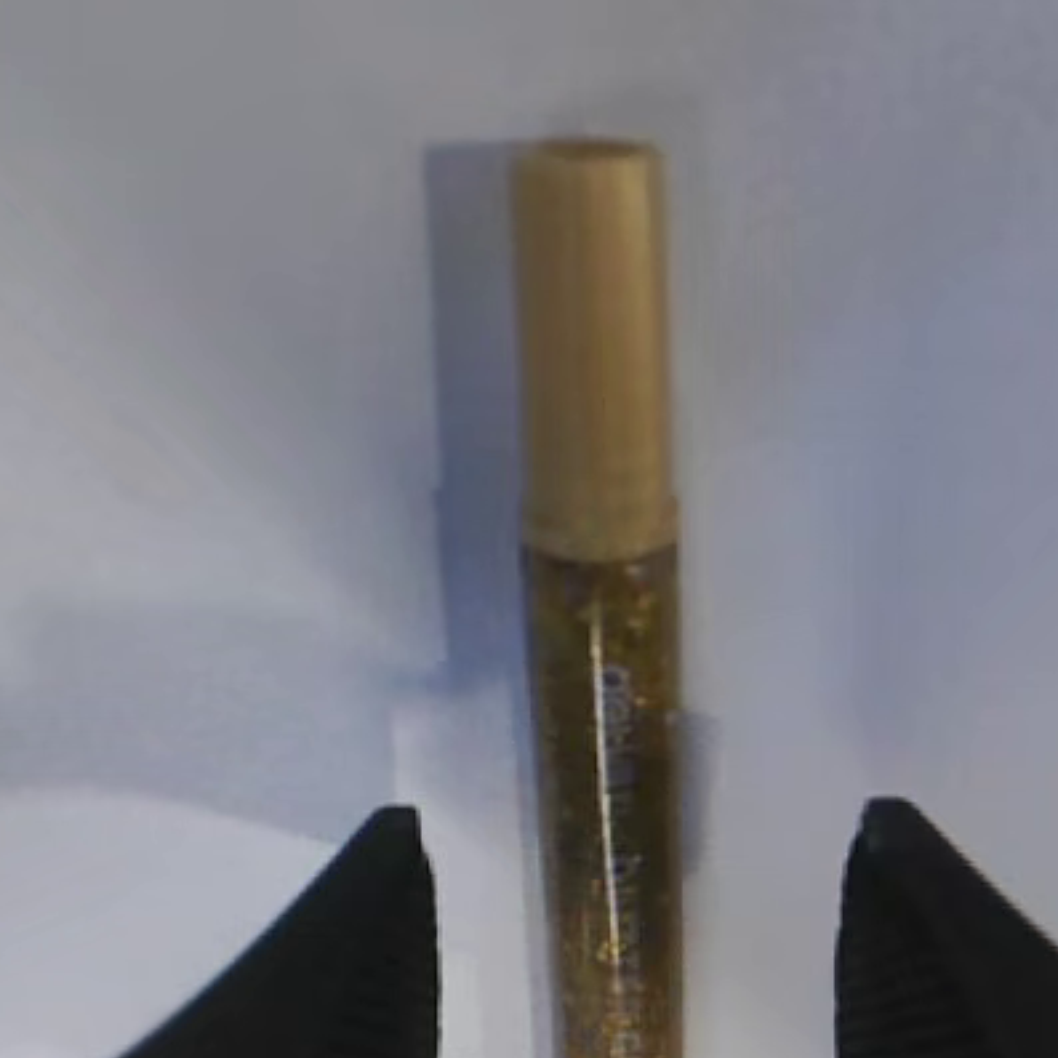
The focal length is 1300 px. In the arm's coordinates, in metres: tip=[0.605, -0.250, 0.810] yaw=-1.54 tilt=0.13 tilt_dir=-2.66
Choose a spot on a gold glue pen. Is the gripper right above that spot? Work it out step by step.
Gold glue pen: pixel (582, 193)
Going straight down, the gripper lands at: (631, 827)
Gap right in the picture ~ -0.003 m
Gap up in the picture ~ 0.057 m
Picture right, in the arm's axes = (cos(yaw), sin(yaw)) = (cos(-1.54), sin(-1.54)) = (0.031, -1.000)
Picture up, in the arm's axes = (-sin(yaw), cos(yaw)) = (1.000, 0.031)
Move = gap right * picture right + gap up * picture up = -0.003 * (0.031, -1.000) + 0.057 * (1.000, 0.031) = (0.057, 0.005) m
Goal = tip + move = (0.605, -0.250) + (0.057, 0.005) = (0.662, -0.245) m
Distance to move = sqrt(0.057**2 + 0.005**2) = 0.057 m
Lined up (within 0.02 m)? 0.057 >= 0.02, so no
